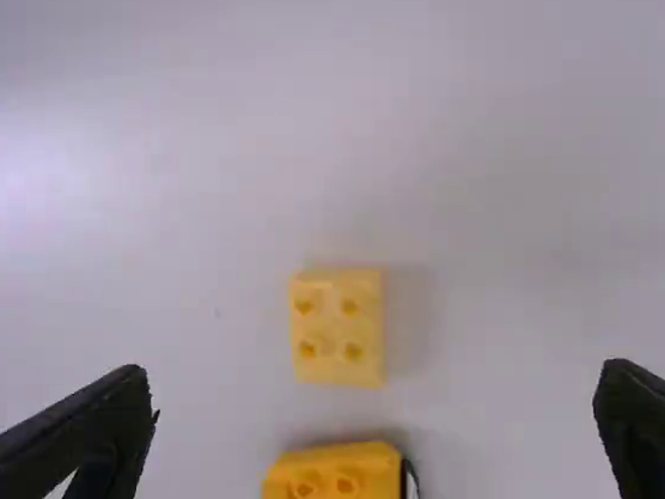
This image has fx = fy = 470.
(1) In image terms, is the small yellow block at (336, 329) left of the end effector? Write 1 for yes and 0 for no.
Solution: 1
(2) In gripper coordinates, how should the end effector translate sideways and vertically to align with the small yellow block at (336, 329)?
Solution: left by 1.4 cm, down by 3.7 cm
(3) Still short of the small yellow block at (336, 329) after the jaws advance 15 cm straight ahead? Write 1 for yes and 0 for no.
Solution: 0
